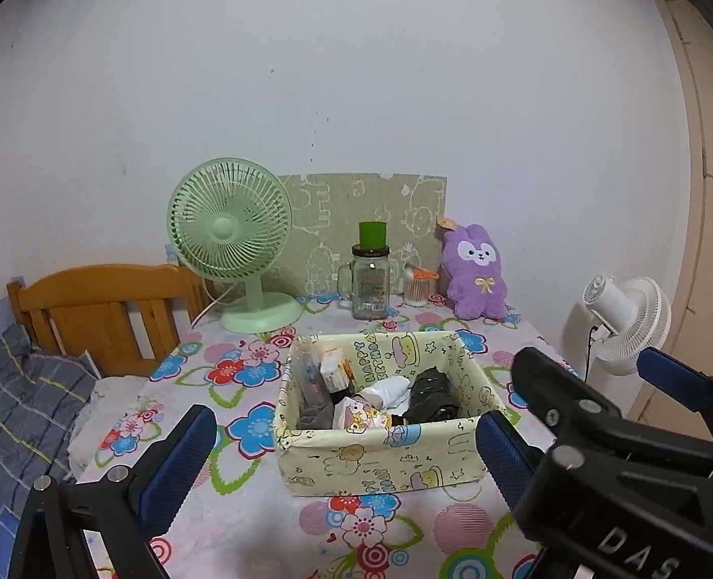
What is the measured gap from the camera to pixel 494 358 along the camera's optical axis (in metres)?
0.47

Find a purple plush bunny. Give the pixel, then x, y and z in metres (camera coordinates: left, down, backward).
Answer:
[476,279], at (-0.244, -0.024, -0.606)

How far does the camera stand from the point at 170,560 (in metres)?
0.16

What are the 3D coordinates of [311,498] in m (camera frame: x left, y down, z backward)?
(0.041, 0.197, -0.247)

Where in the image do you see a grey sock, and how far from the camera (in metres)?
(316,416), 0.274 metres

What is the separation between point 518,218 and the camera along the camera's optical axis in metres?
0.70

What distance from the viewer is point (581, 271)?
0.75 metres

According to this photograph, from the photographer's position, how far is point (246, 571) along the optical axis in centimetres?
16.6

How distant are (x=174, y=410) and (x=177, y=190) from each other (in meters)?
0.34

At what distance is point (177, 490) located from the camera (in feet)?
0.22

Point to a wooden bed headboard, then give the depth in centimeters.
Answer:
[102,309], 68.4 centimeters

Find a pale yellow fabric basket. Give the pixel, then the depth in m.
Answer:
[382, 459], 0.227 m

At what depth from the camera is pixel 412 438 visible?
21.8 cm

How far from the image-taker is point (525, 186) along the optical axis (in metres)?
0.67

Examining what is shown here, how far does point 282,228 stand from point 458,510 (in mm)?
457

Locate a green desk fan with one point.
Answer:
(234,238)

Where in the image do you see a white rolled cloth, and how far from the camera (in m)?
(390, 391), 0.330 m

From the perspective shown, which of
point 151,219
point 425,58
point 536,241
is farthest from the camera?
point 536,241

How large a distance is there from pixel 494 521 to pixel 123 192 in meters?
0.95

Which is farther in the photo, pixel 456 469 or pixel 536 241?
pixel 536 241

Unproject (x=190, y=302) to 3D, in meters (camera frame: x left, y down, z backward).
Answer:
(0.404, 0.026, -0.687)

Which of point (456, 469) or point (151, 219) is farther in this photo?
point (151, 219)

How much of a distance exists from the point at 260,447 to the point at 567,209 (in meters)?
0.88
